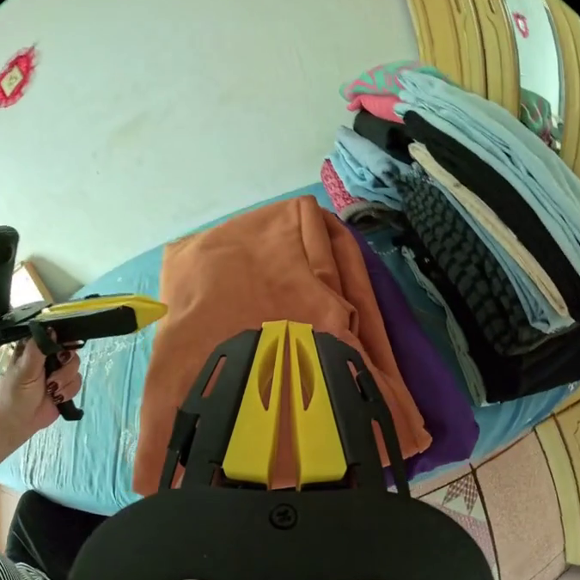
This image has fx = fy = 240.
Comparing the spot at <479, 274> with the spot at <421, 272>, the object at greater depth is the spot at <421, 272>.
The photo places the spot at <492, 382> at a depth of 0.261 m.
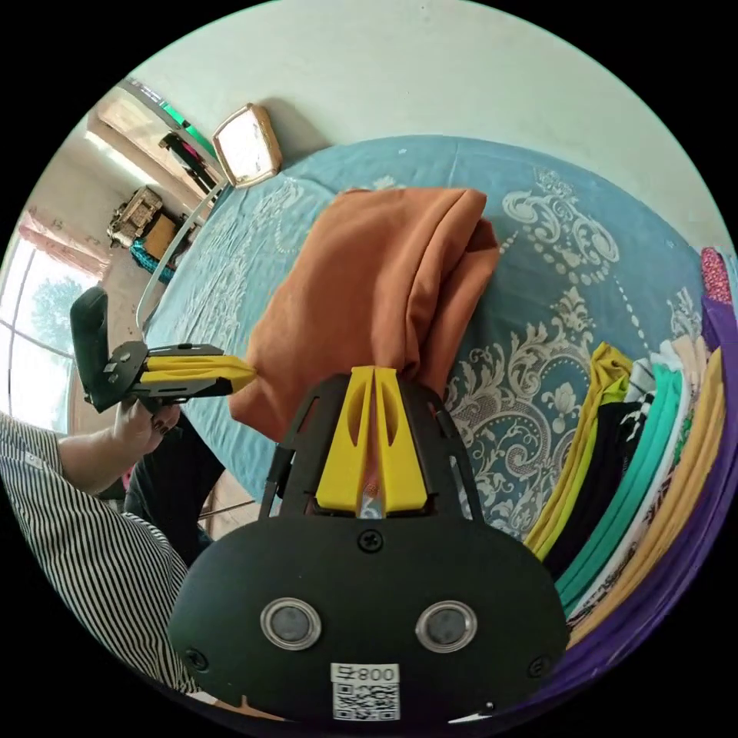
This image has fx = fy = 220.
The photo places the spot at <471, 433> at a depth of 0.237 m.
